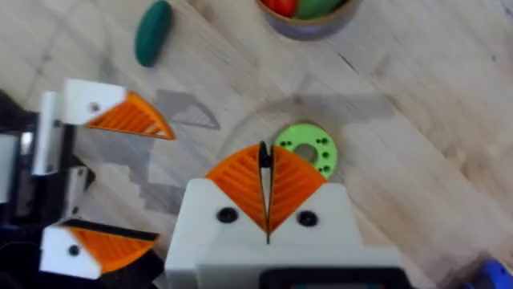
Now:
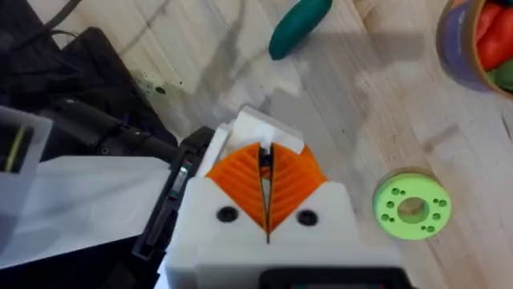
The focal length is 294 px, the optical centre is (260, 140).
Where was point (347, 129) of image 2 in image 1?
[226, 105]
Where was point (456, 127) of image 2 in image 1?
[310, 74]
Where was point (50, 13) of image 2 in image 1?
out of view
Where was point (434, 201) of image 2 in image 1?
[318, 141]
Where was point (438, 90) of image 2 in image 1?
[282, 49]
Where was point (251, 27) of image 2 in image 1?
[121, 48]
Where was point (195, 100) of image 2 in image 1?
hidden
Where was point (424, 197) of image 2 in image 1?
[308, 142]
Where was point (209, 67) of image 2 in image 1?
hidden
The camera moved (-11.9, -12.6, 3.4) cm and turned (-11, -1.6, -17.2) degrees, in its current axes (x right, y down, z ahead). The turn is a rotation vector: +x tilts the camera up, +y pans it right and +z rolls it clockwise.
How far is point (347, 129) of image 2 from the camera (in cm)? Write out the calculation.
In image 1: (226, 105)
Lens distortion: small
With the camera's turn undone = (226, 105) rotated by (11, 1.6, 17.2) degrees = (254, 39)
Shift in x = 254 - 347 = -93 px
Pixels from centre = 254 - 260 = -6 px
Depth = (focal length * move right - pixels from centre * move ahead) / shift = (294 * (-11.9) - (-6) * 3.4) / (-93) = (-3498.6 - (-20.4)) / (-93) = -3478.2 / (-93) = 37.4 cm
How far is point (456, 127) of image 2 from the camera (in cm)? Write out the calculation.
In image 1: (310, 74)
Lens distortion: small
With the camera's turn undone = (310, 74) rotated by (11, 1.6, 17.2) degrees = (349, 32)
Shift in x = 349 - 456 = -107 px
Pixels from centre = 349 - 260 = 89 px
Depth = (focal length * move right - pixels from centre * move ahead) / shift = (294 * (-11.9) - 89 * 3.4) / (-107) = (-3498.6 - 302.6) / (-107) = -3801.2 / (-107) = 35.5 cm
